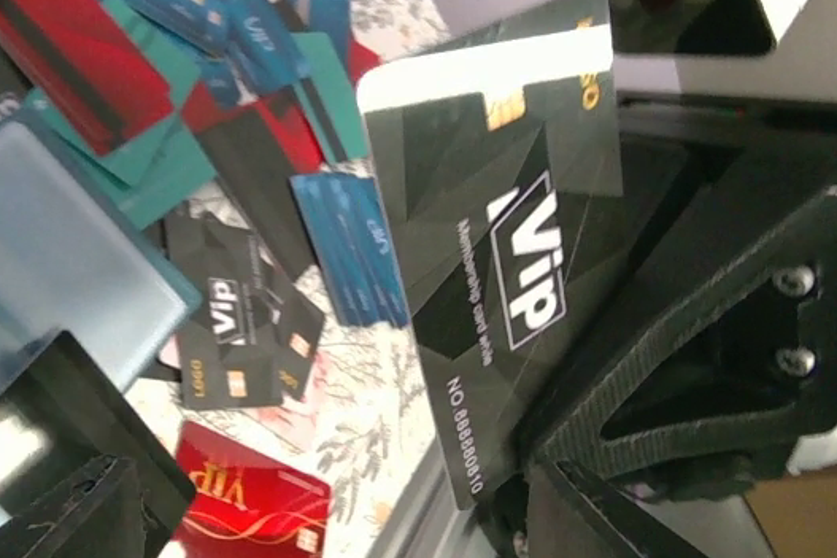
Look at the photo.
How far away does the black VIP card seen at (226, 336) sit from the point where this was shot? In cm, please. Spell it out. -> thirty centimetres
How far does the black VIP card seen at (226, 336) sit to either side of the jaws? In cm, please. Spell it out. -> left: five centimetres
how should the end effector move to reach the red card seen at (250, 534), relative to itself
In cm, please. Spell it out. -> left: three centimetres, down: fifteen centimetres and forward: thirteen centimetres
